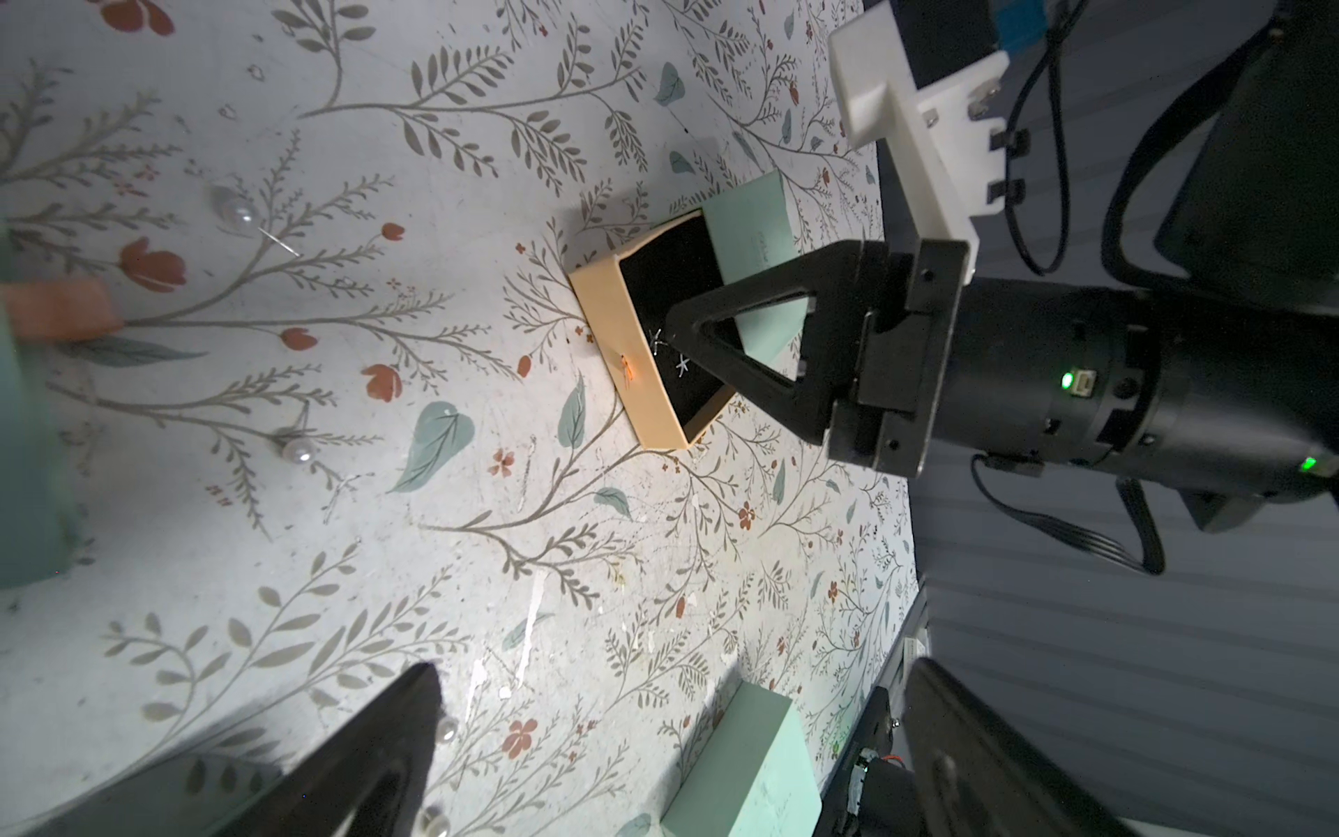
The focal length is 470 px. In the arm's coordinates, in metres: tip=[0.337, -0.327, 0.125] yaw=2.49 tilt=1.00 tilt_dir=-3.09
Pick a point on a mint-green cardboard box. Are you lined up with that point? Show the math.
Mint-green cardboard box: at (750, 789)
Spot straight below the gripper: (437, 597)
Offset right in the picture ≈ 0.154 m
Offset up in the picture ≈ -0.115 m
Picture right, in the arm's axes = (cos(yaw), sin(yaw)) = (cos(2.49), sin(2.49)) = (-0.795, 0.606)
Picture up, in the arm's axes = (-sin(yaw), cos(yaw)) = (-0.606, -0.795)
Move = offset right · picture right + offset up · picture up = 0.154 · (-0.795, 0.606) + (-0.115) · (-0.606, -0.795) = (-0.053, 0.185) m
Goal = tip + move = (0.337, -0.327) + (-0.053, 0.185) = (0.284, -0.142) m
Length of the move = √((-0.053)² + 0.185²) = 0.192 m
Lined up (within 0.02 m)? 0.192 ≥ 0.02, so no
